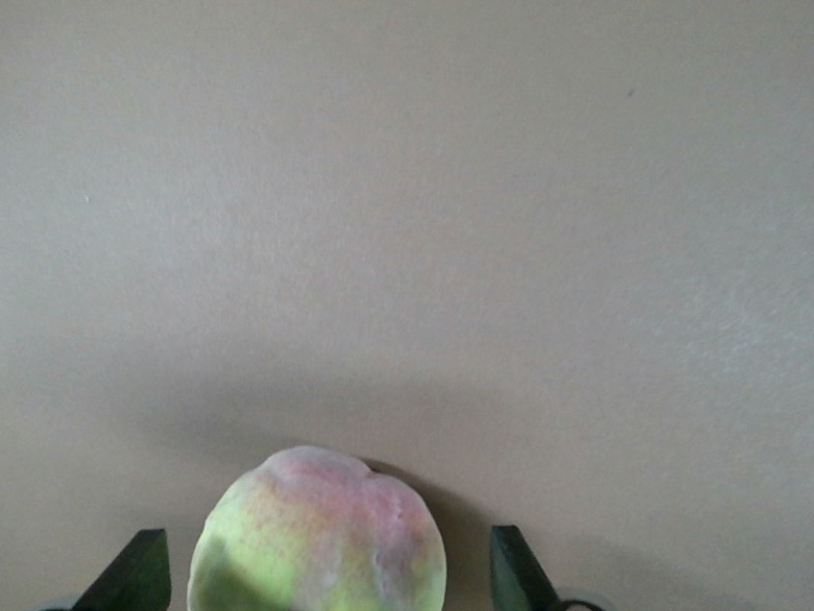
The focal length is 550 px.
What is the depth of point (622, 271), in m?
0.181
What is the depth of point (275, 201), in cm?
22.2
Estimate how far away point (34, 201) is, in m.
0.262
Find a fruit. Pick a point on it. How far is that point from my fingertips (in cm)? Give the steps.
Where the fingertips would meet: at (330, 539), depth ≈ 16.4 cm
Fruit: at (320, 565), depth ≈ 14.0 cm
Ahead = object depth − fingertip depth = 14.0 − 16.4 = -2.4 cm
Right of the fingertips ≈ -0.1 cm
Down from the fingertips ≈ -0.2 cm
Straight-line distance = √(ahead² + right² + down²) = √((-2.4)² + (-0.1)² + (-0.2)²) = 2.4 cm
